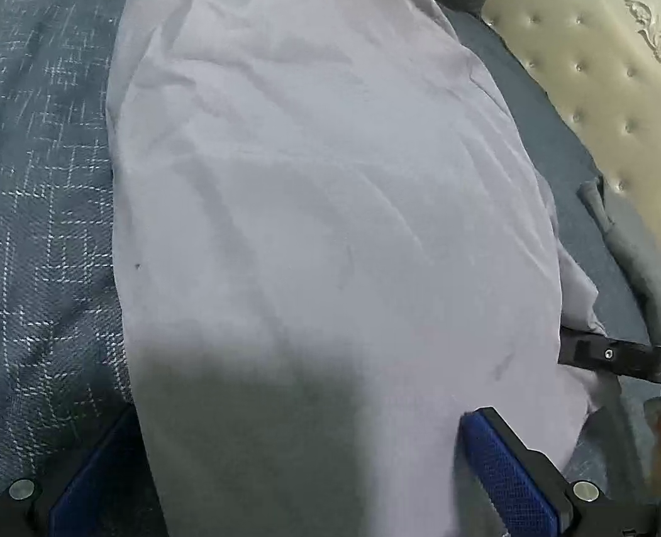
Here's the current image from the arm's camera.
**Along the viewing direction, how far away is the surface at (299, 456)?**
Approx. 7.8 cm.

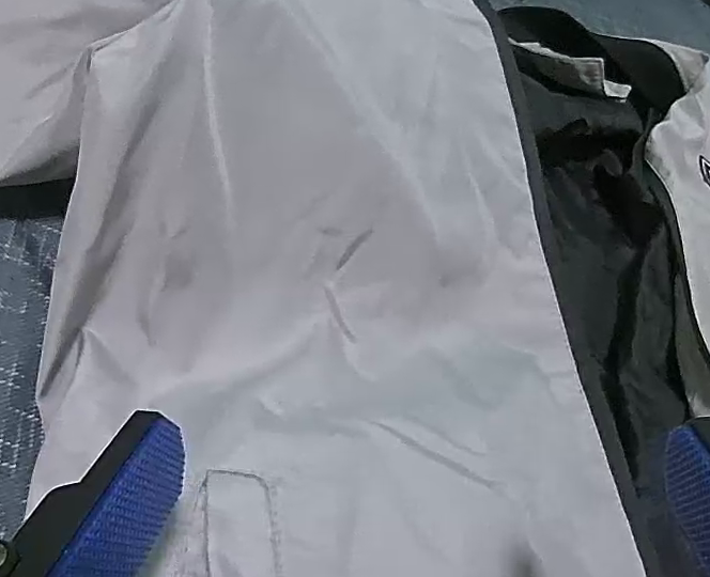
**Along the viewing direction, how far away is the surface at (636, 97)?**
Approx. 44.0 cm.

